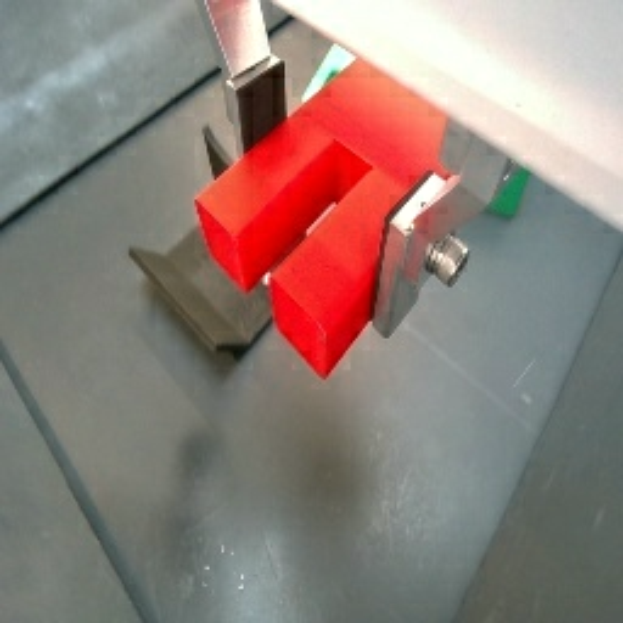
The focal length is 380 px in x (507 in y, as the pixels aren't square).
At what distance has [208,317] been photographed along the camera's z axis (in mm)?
311

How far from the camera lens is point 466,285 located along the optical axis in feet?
1.122

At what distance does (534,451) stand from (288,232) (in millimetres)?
235

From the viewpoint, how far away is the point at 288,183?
13.6 centimetres

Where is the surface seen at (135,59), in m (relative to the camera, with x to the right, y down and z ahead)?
(-0.212, -0.237, 0.472)

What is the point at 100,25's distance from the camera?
1.496ft

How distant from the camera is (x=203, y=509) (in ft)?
0.877

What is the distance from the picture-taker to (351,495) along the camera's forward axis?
0.267m

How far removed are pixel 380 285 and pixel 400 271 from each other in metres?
0.011

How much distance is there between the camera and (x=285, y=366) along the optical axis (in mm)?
316

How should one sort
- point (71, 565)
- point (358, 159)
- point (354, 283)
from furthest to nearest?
1. point (71, 565)
2. point (358, 159)
3. point (354, 283)

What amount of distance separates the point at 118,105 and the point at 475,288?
0.435 metres

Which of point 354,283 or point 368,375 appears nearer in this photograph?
point 354,283

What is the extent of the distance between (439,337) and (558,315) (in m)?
0.105

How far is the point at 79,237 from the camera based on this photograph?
15.64 inches

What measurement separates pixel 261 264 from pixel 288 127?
4.2cm

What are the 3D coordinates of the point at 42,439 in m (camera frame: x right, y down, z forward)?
(-0.199, 0.073, 0.286)

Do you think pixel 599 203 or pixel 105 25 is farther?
pixel 105 25

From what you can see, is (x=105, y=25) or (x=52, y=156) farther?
(x=105, y=25)

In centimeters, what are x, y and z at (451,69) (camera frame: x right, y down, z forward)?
(2.7, -3.3, 6.9)

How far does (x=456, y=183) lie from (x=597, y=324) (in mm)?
285

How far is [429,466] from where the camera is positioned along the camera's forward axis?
273 mm

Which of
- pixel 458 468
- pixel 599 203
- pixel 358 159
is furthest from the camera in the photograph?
pixel 458 468
